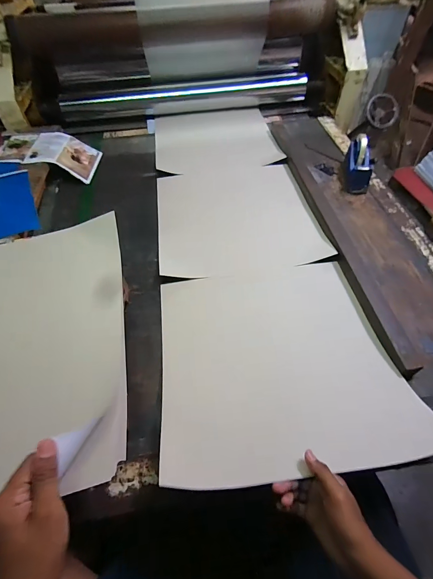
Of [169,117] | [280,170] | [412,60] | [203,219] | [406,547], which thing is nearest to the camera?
[406,547]

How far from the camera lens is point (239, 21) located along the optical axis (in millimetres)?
1020

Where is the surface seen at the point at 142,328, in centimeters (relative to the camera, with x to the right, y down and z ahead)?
(-16.2, 8.5, 66.4)

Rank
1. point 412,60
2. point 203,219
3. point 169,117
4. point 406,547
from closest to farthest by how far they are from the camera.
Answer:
point 406,547
point 203,219
point 169,117
point 412,60

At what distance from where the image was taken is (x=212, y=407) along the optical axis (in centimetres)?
76.8

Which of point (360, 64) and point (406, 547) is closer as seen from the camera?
point (406, 547)

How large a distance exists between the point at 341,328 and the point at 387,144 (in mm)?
2242

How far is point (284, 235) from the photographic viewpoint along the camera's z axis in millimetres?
829

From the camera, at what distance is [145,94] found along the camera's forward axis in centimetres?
131.1

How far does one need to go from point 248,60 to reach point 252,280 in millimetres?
930

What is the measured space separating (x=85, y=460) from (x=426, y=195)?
7.831 feet

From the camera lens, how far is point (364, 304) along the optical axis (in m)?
0.65

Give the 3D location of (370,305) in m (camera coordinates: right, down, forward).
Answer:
(0.327, 0.034, 0.638)

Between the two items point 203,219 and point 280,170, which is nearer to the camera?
point 203,219

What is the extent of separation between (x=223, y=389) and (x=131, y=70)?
4.344 feet

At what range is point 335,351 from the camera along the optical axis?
0.69 metres

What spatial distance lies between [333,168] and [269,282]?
1.705 feet

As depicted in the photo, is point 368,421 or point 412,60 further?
point 412,60

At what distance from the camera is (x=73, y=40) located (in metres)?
1.12

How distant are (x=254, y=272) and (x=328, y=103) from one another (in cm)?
93.6

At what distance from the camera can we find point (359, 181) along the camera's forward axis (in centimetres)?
90.2

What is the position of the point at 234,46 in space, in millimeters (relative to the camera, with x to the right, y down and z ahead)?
(67, -907, 1101)

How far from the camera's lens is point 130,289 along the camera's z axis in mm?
720
